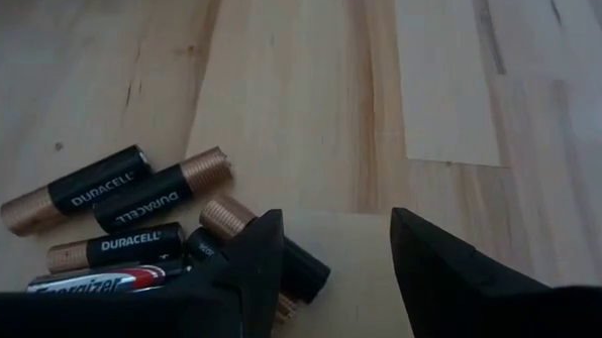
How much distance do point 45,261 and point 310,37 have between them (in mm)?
146

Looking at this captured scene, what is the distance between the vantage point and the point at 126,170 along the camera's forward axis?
120 mm

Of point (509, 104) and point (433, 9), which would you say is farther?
point (433, 9)

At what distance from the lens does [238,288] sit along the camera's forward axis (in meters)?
0.06

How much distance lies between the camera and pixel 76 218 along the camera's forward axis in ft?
0.40

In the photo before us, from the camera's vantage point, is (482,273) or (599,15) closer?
(482,273)

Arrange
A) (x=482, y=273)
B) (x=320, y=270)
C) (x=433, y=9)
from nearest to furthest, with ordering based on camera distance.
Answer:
(x=482, y=273) → (x=320, y=270) → (x=433, y=9)

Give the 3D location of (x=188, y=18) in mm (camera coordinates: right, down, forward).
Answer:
(-57, -77, 166)

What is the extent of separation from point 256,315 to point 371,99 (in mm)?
110

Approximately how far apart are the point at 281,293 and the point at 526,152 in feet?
0.40

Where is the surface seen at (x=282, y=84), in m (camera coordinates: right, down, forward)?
(-0.009, -0.039, 0.153)

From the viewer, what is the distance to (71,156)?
0.435 feet

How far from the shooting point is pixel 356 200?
132mm

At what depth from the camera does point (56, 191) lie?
114 mm

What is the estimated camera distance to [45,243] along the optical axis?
118 mm

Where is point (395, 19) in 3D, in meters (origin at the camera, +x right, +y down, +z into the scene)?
(0.050, -0.079, 0.173)

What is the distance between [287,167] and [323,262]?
4.0cm

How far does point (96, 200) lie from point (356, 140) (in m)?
0.10

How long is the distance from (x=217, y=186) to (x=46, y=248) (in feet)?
0.21

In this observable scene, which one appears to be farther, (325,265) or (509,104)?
(509,104)

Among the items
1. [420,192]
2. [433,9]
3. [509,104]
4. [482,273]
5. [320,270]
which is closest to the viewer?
[482,273]

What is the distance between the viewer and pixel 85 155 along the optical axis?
133 millimetres

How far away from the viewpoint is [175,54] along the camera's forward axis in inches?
6.16
